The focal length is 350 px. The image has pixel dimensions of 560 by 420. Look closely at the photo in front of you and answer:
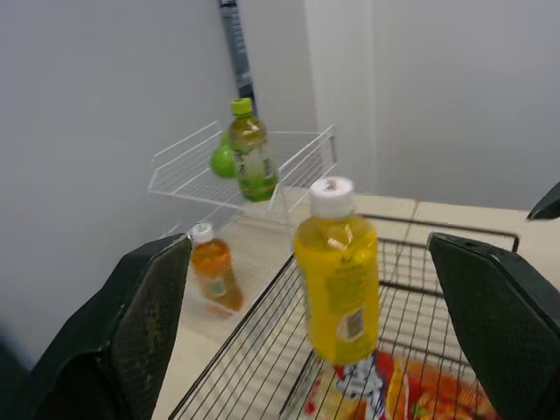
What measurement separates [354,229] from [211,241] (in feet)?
1.00

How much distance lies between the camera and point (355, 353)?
0.27 m

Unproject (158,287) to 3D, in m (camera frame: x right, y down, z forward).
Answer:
(-0.027, 0.017, 0.075)

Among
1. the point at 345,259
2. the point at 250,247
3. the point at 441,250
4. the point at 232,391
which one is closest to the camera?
the point at 441,250

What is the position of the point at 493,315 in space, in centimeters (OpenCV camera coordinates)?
(4.5, 2.2, 7.3)

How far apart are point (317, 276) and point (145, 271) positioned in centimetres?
18.3

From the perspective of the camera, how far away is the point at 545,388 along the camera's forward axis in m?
0.06

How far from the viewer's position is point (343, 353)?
10.72 inches

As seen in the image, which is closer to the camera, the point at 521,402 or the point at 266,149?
the point at 521,402

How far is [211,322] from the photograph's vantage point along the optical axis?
0.55 m

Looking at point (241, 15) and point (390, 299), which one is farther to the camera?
point (241, 15)

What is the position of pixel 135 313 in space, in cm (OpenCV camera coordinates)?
(-2.8, 1.9, 6.4)

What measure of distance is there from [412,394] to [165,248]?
0.31 meters

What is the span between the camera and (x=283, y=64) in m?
0.92

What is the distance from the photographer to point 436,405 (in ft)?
1.00

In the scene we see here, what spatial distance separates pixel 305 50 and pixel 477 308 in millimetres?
898

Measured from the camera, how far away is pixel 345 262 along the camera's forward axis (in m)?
0.23

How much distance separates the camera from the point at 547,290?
65mm

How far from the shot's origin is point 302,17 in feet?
2.71

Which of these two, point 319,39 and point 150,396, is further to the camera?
point 319,39

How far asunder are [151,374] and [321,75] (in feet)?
3.16

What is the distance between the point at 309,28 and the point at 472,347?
896 millimetres

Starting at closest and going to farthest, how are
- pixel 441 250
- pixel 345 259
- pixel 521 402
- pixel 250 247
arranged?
1. pixel 521 402
2. pixel 441 250
3. pixel 345 259
4. pixel 250 247
